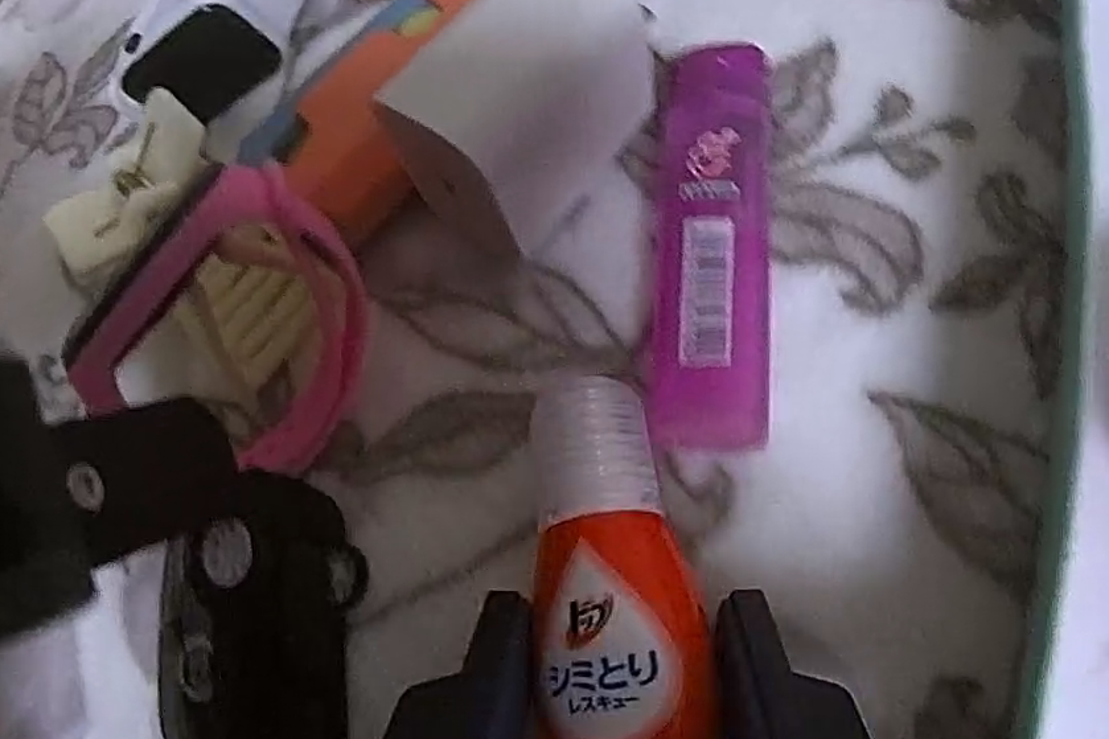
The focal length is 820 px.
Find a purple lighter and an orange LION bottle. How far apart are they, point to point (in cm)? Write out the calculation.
Purple lighter: at (706, 368), depth ≈ 12.5 cm
Orange LION bottle: at (625, 672), depth ≈ 10.1 cm
Gap in the image plane ≈ 4.2 cm
Depth gap = 12.5 − 10.1 = 2.4 cm
Distance = √(gap in the image plane² + depth gap²) = √(4.2² + 2.4²) = 4.8 cm
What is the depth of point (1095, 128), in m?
0.13
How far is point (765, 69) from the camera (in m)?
0.14
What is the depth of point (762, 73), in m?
0.14
